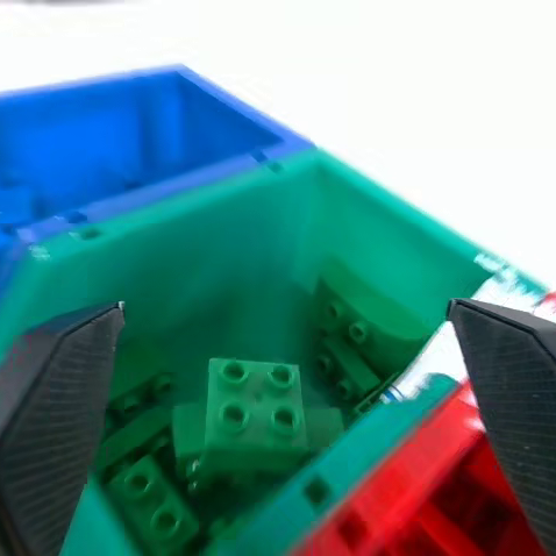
In image coordinates where x increases rightward, what sign, positive or negative, does the horizontal displacement from the green block at 341,366 to the blue block at 8,171 have?
[a] negative
[b] positive
Answer:
[a]
Suppose something hits the green block at 341,366 on the side opposite the blue block at 8,171. Does the green block at 341,366 move right or left in the image?
[a] right
[b] left
Answer:
[b]
